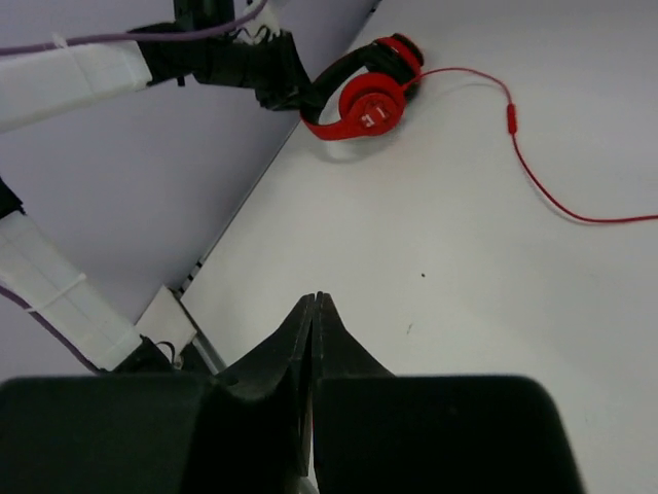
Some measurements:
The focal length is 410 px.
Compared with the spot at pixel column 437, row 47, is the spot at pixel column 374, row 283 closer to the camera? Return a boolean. true
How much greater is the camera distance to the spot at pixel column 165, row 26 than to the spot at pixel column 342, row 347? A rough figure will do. about 35 cm
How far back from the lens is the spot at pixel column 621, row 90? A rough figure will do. about 39 cm
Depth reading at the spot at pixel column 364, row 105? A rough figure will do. about 51 cm
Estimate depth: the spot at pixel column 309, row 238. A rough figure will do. about 58 cm
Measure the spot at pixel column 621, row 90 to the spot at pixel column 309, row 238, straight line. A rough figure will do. about 39 cm
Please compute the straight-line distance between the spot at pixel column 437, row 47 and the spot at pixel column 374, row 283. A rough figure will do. about 37 cm
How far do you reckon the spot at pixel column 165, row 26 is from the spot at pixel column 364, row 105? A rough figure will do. about 24 cm
